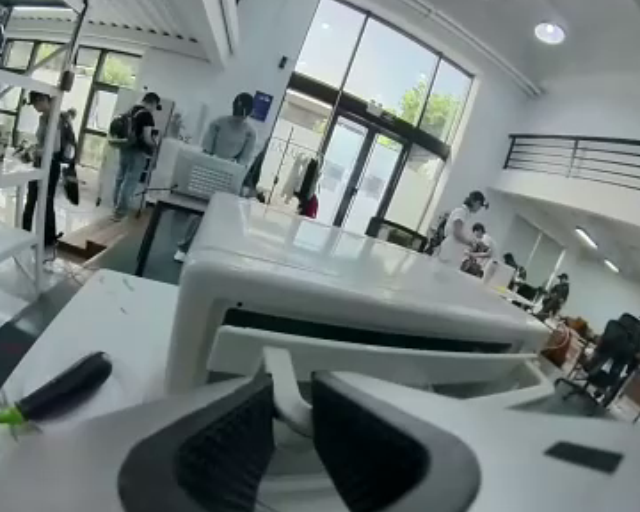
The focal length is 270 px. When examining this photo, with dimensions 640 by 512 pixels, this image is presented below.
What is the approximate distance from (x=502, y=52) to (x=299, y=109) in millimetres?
4189

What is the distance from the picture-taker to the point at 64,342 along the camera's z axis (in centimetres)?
29.1

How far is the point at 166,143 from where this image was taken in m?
3.42

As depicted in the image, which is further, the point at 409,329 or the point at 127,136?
the point at 127,136

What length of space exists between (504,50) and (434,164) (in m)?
2.75

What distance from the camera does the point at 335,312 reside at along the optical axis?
0.549 ft

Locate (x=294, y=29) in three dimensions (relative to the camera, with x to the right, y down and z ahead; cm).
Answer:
(-33.2, -371.3, 351.8)

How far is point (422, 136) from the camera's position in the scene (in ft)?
15.71

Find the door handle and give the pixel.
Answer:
(276, 377)

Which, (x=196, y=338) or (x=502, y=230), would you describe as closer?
(x=196, y=338)

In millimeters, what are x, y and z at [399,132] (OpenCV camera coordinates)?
(1533, -2309, 4705)

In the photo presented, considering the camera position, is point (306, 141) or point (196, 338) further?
point (306, 141)

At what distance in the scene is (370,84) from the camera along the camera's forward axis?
14.115 ft

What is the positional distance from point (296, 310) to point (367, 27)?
5691 mm

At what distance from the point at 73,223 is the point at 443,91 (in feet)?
21.26

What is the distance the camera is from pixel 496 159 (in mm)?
4971

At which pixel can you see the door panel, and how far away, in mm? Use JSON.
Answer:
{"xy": [436, 360], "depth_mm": 160}

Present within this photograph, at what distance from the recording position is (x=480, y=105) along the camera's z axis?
456.0 centimetres

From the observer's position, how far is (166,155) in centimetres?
348.0
